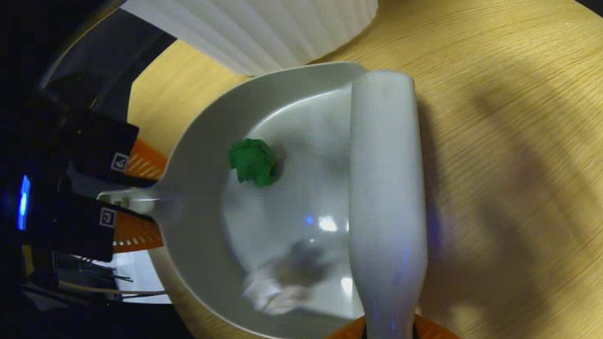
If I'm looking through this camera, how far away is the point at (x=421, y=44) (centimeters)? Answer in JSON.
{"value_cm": 17.3}
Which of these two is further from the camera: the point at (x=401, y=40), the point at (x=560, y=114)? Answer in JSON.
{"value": "point at (x=401, y=40)"}
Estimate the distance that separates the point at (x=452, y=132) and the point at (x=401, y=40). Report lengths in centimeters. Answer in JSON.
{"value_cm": 10.3}
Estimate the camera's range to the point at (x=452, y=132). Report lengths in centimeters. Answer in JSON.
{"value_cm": 14.8}
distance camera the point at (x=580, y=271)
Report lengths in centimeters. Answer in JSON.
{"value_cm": 8.5}
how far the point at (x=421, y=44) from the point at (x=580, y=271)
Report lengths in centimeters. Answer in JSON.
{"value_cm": 22.6}
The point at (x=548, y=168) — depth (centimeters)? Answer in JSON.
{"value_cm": 11.2}
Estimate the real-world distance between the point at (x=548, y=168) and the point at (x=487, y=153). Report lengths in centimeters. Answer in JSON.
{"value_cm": 4.4}
